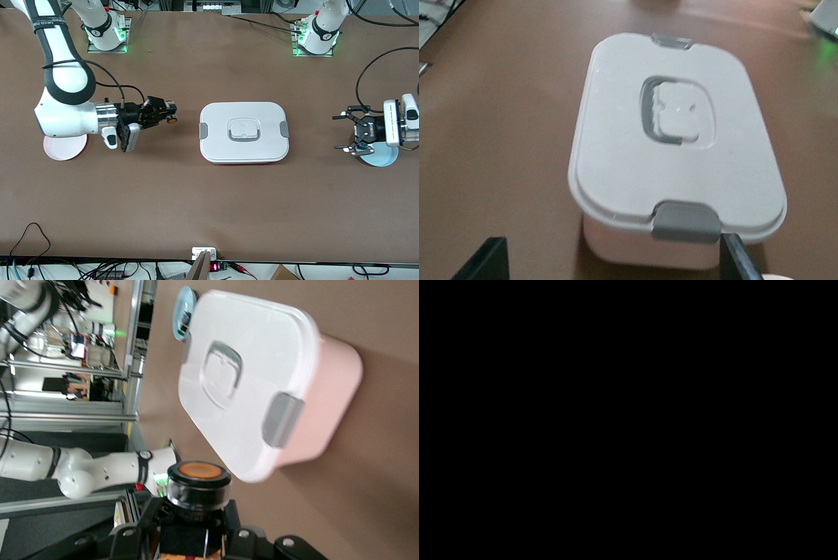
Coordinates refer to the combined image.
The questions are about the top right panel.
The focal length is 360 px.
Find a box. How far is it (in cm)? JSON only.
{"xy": [616, 158], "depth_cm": 38.1}
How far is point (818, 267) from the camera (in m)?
0.49
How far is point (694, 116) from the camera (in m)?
0.44
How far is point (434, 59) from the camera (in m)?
0.67
